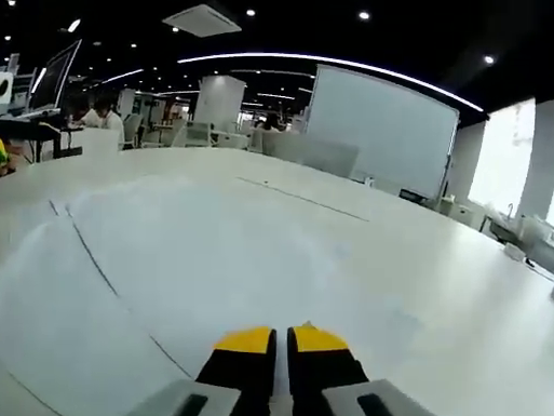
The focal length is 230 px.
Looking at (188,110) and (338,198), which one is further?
(188,110)

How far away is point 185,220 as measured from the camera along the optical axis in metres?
0.241

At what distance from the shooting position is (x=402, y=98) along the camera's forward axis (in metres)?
1.056

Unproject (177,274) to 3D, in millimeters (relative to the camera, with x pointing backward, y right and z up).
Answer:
(-155, -76, -49)

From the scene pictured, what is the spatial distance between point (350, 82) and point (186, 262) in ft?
4.315

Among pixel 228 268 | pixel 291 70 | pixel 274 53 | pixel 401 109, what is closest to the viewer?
pixel 228 268

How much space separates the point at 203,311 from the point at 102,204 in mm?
217

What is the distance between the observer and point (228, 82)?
201.50 inches

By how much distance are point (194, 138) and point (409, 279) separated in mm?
3715

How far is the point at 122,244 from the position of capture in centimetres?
16.5

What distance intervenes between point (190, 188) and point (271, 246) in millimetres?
206

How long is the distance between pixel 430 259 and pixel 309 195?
0.957ft

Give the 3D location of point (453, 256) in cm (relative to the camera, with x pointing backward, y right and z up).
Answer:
(-33.3, 33.9, -8.6)

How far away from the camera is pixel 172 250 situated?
18.1cm

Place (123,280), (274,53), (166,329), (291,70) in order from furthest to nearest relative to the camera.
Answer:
(291,70) → (274,53) → (123,280) → (166,329)

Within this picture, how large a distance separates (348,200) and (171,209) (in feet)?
1.390

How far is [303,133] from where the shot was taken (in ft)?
4.158

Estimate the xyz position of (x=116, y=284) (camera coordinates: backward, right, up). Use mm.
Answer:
(-124, -114, -51)

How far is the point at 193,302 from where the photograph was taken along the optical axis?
134 millimetres

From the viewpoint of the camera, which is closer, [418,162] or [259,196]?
[259,196]

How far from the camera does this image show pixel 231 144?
141.01 inches

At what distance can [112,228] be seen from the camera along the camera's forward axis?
184 millimetres
